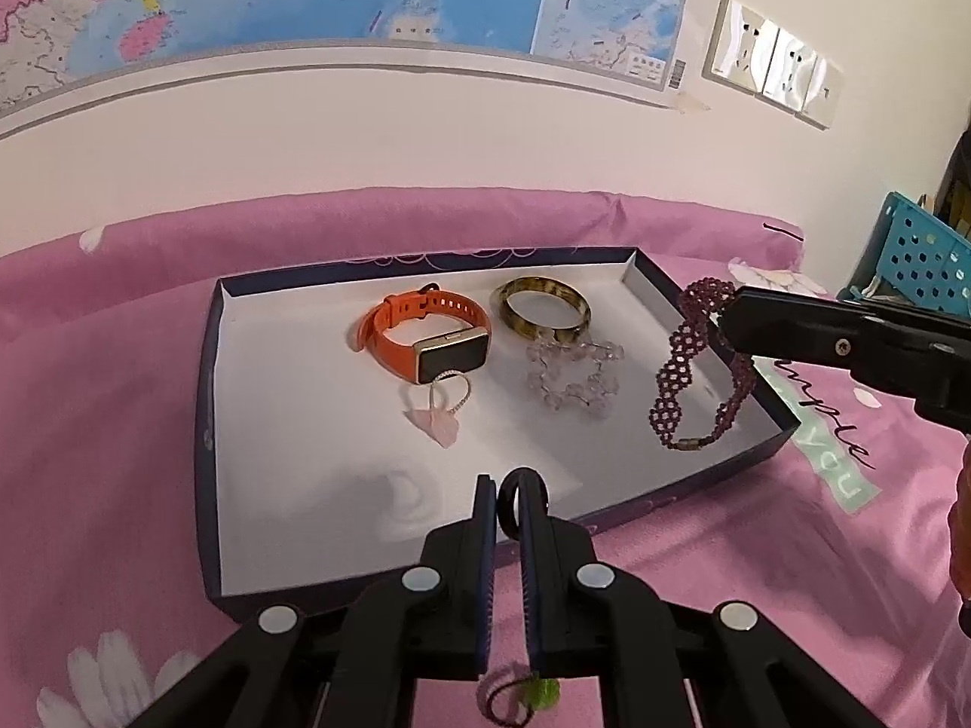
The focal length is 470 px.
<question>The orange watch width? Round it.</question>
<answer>7 cm</answer>
